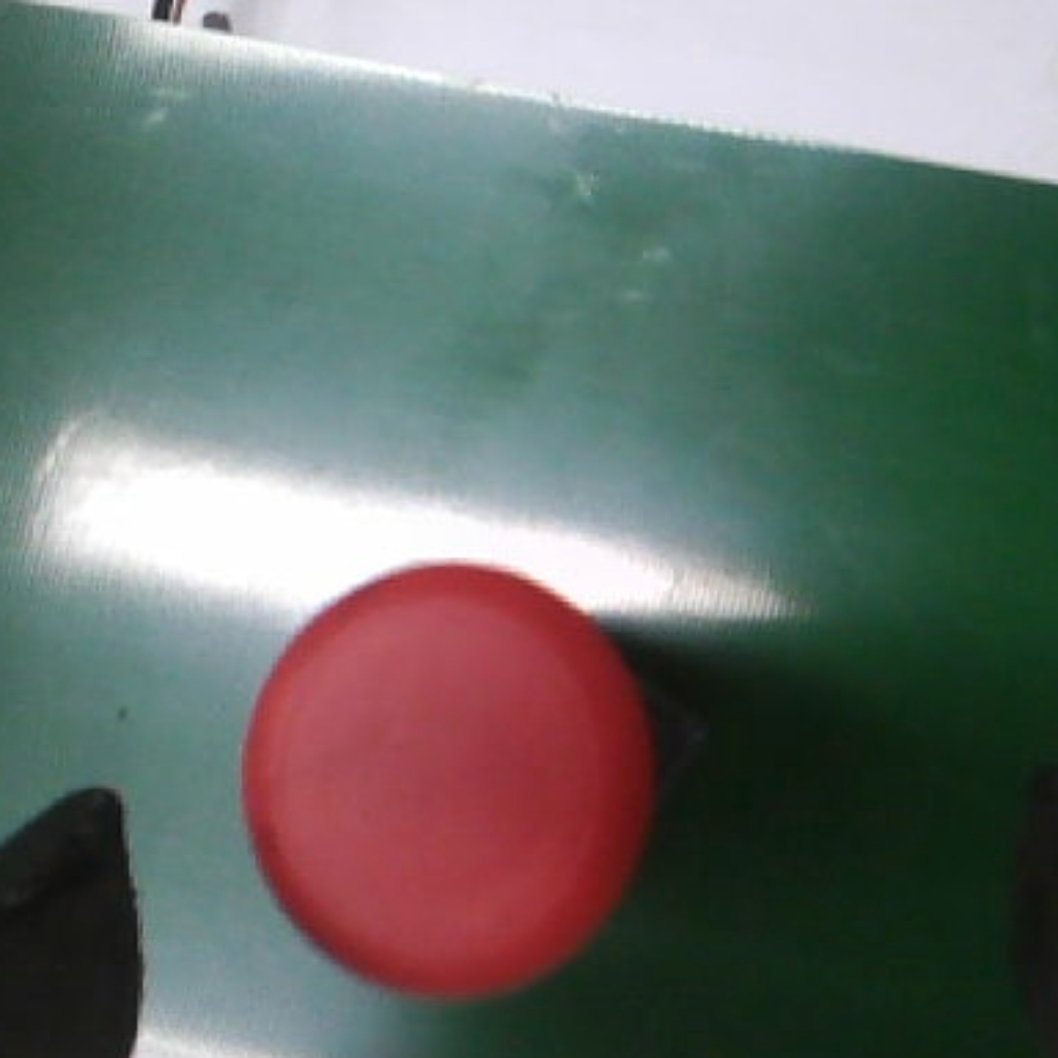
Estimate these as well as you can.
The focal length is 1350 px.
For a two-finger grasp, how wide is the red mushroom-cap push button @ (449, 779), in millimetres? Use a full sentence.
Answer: The estimated width of the red mushroom-cap push button @ (449, 779) is 38 millimetres.
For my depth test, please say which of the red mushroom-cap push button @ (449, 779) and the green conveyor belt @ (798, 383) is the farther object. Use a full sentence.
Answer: Given the red mushroom-cap push button @ (449, 779) and the green conveyor belt @ (798, 383), the farther one from the lens is the green conveyor belt.
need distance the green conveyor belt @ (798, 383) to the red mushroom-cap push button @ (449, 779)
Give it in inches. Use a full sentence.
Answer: From the green conveyor belt @ (798, 383) to the red mushroom-cap push button @ (449, 779) it is 3.9 inches.
